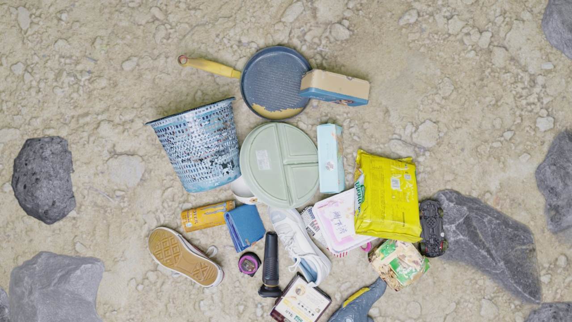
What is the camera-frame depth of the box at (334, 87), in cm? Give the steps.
Edges: (301, 80), (369, 94)
Real size parallel to the image plane ~ 17.5 cm
Size in the image = sqrt((369 - 301)**2 + (94 - 80)**2) = 69 px
Focal length ~ 410 px
Depth = focal length * real size / size in the image = 410 * 17.5 / 69 = 104.0 cm
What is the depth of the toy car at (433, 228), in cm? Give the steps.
Edges: (432, 199), (432, 257)
Real size parallel to the image plane ~ 15.1 cm
Size in the image = 257 - 199 = 58 px
Depth = focal length * real size / size in the image = 410 * 15.1 / 58 = 106.7 cm
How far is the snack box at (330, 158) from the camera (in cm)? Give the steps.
Edges: (329, 123), (333, 193)
Real size parallel to the image plane ~ 18.1 cm
Size in the image = sqrt((333 - 329)**2 + (193 - 123)**2) = 70 px
Depth = focal length * real size / size in the image = 410 * 18.1 / 70 = 106.0 cm
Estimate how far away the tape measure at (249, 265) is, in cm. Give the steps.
Edges: (255, 253), (242, 272)
Real size parallel to the image plane ~ 6.1 cm
Size in the image = sqrt((255 - 242)**2 + (272 - 253)**2) = 23 px
Depth = focal length * real size / size in the image = 410 * 6.1 / 23 = 108.7 cm
